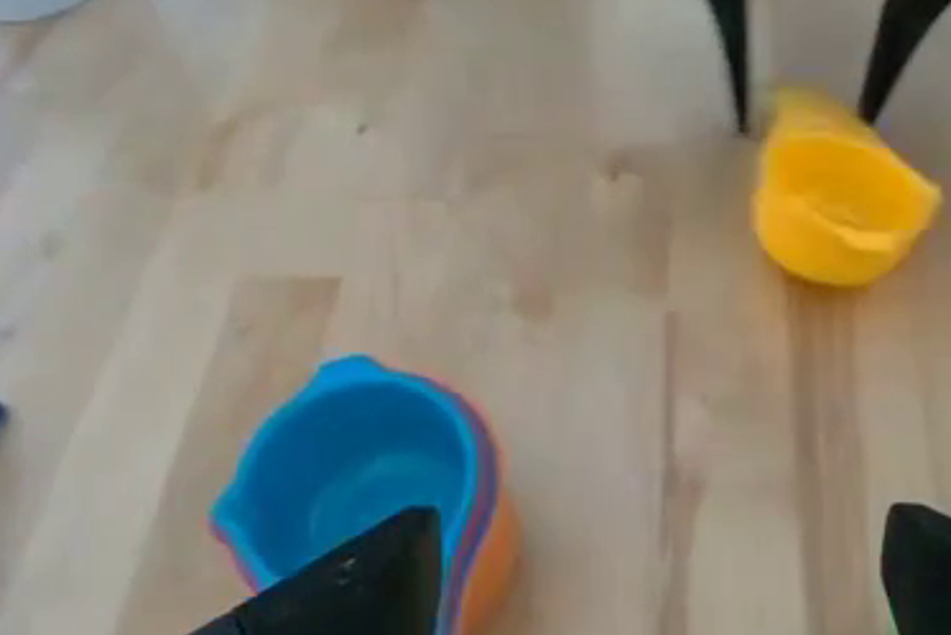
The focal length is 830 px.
> What left/right and up/down correction puts the glossy yellow cup dead ahead of the jaws?
Right by 93 millimeters, up by 21 millimeters
> Please tell me the depth of the glossy yellow cup as seen from the camera.
334 millimeters
